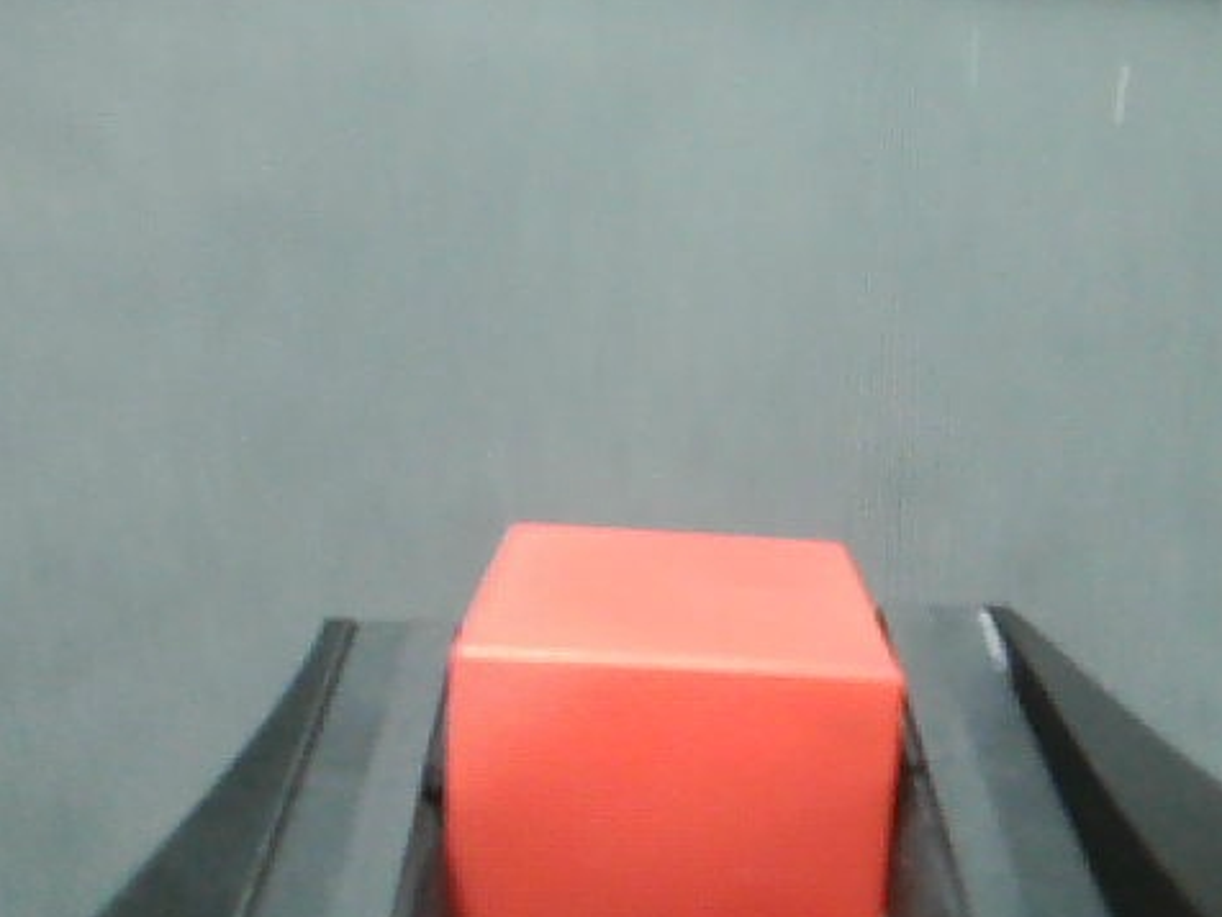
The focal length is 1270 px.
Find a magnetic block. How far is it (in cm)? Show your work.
Pixel: (676, 771)
Edge pixels: (445, 768), (902, 768)
Size in pixels = 902 - 445 = 457 px
Actual size ~ 3.4 cm
Distance from the camera = focal length * actual size / size in pixels = 1270 * 3.4 / 457 = 9.4 cm
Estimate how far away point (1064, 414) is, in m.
0.548
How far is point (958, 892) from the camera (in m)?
0.104
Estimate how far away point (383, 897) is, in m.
0.091
